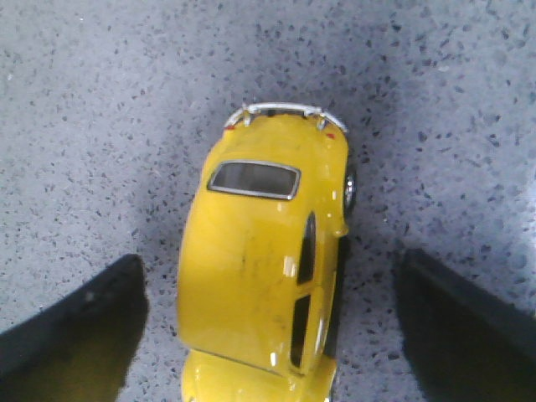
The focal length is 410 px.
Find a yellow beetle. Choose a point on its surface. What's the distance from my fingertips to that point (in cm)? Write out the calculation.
Where the fingertips would meet: at (267, 301), depth: about 11.6 cm
Yellow beetle: at (265, 228), depth: about 10.5 cm
Ahead = object depth - fingertip depth = 10.5 - 11.6 = -1.1 cm
Right of the fingertips: about 0.0 cm
Down from the fingertips: about -2.2 cm
Straight-line distance = sqrt(ahead^2 + right^2 + down^2) = sqrt((-1.1)^2 + 0.0^2 + (-2.2)^2) = 2.5 cm
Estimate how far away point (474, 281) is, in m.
0.121
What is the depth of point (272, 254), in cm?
10.4
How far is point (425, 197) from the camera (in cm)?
12.6
